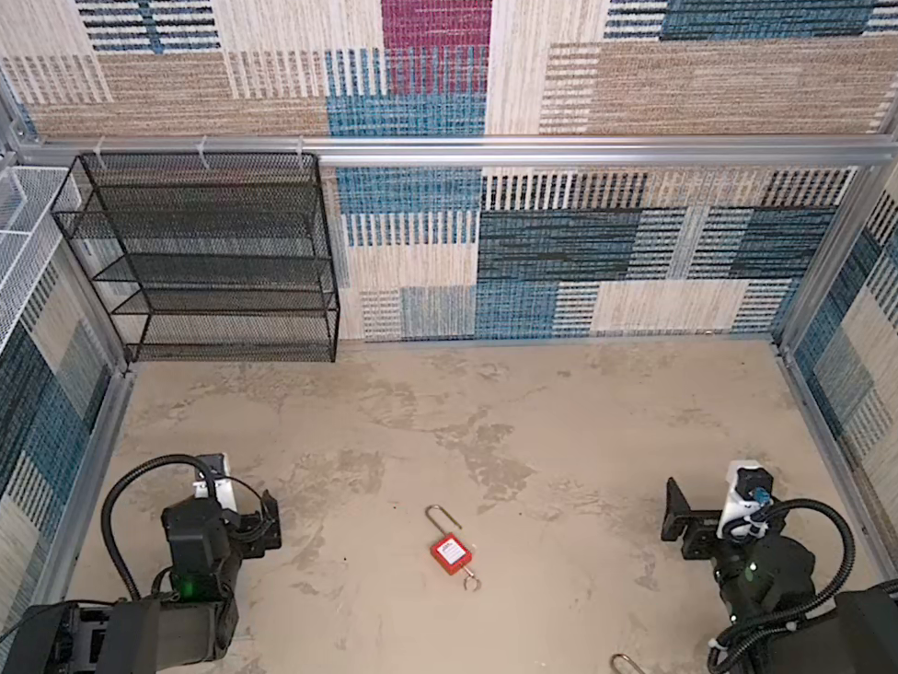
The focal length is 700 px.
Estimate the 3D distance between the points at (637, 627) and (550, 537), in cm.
16.5
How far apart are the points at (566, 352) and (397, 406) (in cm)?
32.5
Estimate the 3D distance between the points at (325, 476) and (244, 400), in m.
0.220
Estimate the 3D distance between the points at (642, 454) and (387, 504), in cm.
40.6
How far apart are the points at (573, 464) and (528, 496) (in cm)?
9.0
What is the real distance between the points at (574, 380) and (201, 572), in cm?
70.7
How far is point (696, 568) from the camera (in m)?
0.959
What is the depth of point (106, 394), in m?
1.233
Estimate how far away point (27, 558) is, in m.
0.969
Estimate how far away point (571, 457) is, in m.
1.085
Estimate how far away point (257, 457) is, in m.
1.084
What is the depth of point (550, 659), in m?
0.877
